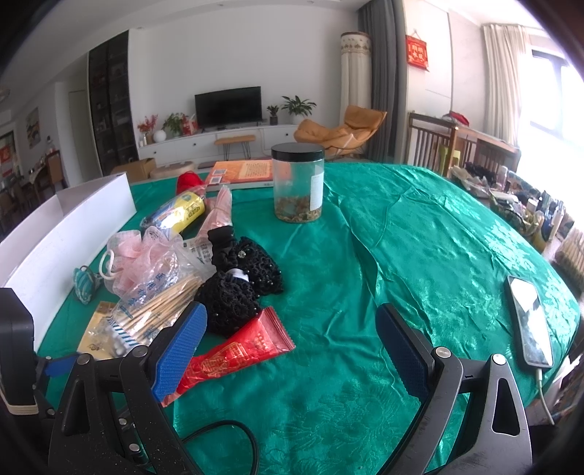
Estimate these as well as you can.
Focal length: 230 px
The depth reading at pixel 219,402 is 14 centimetres.
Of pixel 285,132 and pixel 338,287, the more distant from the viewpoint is pixel 285,132.
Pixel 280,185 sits 33 centimetres from the camera.
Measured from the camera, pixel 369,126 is 191 centimetres away.
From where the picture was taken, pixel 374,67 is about 193 centimetres away.
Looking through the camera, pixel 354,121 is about 208 centimetres away.
